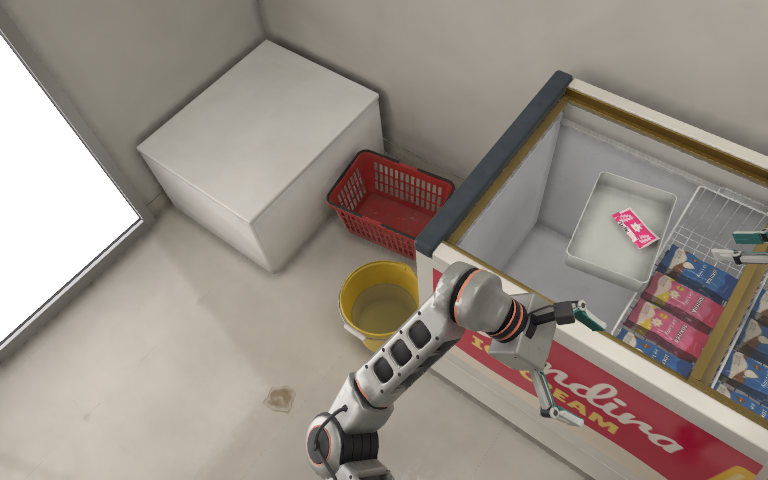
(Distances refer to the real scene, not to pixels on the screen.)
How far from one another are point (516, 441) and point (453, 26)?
1.35 m

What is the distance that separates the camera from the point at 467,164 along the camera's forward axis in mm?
2339

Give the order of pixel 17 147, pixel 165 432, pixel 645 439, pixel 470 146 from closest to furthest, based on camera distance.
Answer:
pixel 645 439 → pixel 17 147 → pixel 165 432 → pixel 470 146

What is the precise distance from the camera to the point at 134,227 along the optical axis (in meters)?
2.46

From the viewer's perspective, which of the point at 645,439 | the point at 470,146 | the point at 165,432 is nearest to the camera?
the point at 645,439

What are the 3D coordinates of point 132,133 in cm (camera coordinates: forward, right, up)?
(225.5, -96.3, 40.8)

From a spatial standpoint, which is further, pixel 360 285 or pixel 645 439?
pixel 360 285

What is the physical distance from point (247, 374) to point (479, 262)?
1.16 m

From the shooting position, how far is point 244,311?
2.27 m

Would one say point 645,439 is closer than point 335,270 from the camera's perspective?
Yes

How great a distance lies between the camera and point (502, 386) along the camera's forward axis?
1.71 meters

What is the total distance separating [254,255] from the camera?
90.91 inches

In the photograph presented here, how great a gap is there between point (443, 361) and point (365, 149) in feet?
3.02

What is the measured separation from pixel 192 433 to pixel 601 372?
142.0 centimetres

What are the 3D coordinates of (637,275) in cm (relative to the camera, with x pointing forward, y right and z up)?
(130.9, 56.4, -7.9)

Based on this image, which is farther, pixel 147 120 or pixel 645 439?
pixel 147 120

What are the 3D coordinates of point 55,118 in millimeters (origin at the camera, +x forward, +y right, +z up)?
(1962, -1095, 405)

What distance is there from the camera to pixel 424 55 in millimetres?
2031

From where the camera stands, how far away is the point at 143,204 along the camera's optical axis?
2.42 meters

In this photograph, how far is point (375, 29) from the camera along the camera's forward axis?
82.45 inches

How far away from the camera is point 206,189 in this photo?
2.12m

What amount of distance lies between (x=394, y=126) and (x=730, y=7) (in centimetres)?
138.0

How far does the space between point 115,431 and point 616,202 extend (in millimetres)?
1800
